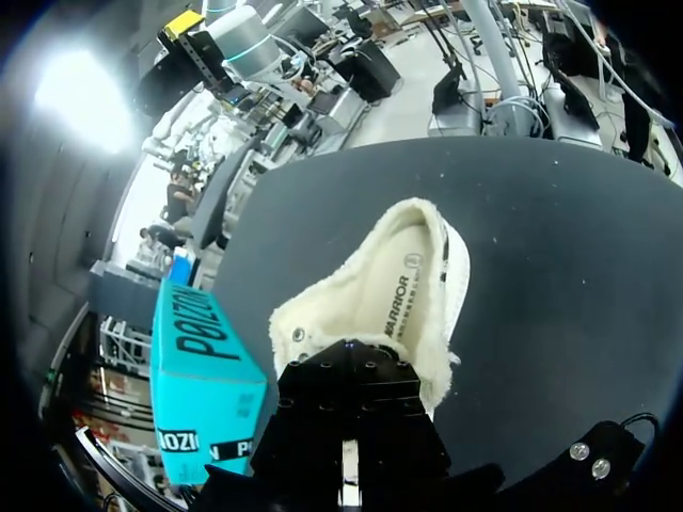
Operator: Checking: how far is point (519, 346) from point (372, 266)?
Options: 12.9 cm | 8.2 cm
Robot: 12.9 cm
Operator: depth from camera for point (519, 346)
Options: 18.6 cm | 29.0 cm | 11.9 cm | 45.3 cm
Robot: 11.9 cm
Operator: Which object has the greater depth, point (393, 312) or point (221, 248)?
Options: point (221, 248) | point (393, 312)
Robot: point (221, 248)
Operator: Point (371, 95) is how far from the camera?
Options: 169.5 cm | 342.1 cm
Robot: 169.5 cm
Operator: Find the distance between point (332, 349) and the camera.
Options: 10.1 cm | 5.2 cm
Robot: 10.1 cm
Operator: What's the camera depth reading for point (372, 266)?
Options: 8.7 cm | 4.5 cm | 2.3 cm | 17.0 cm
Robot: 17.0 cm
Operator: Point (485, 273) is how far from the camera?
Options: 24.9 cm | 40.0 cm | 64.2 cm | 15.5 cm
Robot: 15.5 cm
